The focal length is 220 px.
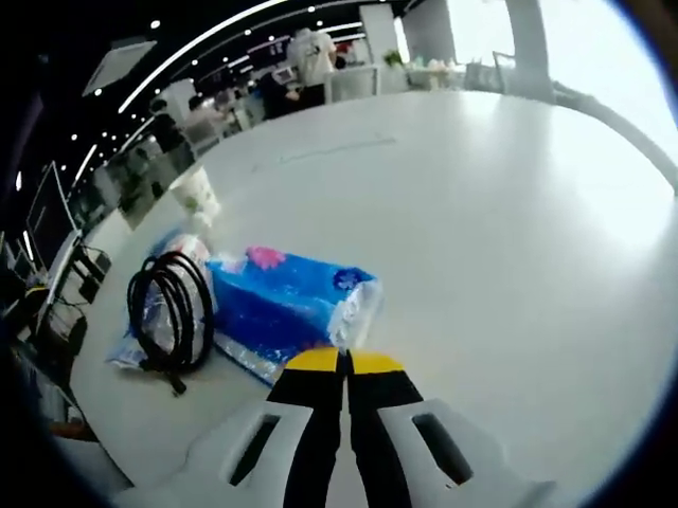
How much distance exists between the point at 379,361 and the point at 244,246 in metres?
0.207

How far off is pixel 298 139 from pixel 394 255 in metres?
0.437

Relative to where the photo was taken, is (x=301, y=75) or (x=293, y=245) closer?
(x=293, y=245)

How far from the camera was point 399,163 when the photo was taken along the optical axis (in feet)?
0.956

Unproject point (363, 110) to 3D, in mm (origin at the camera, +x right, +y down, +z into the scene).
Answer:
(60, -415, 577)

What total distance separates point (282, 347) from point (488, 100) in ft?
3.097

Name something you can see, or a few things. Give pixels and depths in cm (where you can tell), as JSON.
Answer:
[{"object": "dark chair", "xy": [52, 319]}, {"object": "blue plastic-wrapped pack", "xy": [284, 307], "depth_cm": 11.9}, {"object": "white table", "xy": [509, 212], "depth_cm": 18.4}, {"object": "black cable coil", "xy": [168, 306]}]

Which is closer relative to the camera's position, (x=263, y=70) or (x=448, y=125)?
(x=448, y=125)

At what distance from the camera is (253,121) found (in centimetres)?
302.0

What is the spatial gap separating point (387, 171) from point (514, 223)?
17.1 centimetres

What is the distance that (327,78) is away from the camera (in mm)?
1096

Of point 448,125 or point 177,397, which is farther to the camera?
point 448,125

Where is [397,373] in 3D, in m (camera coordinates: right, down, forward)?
(0.022, 0.049, 0.078)

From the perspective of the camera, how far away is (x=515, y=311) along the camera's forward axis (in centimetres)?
12.1

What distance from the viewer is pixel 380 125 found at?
1.433 ft

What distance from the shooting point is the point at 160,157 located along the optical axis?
2.785 m

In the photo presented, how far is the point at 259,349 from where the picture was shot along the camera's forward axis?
0.441 ft

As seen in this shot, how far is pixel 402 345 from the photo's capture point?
0.430 feet
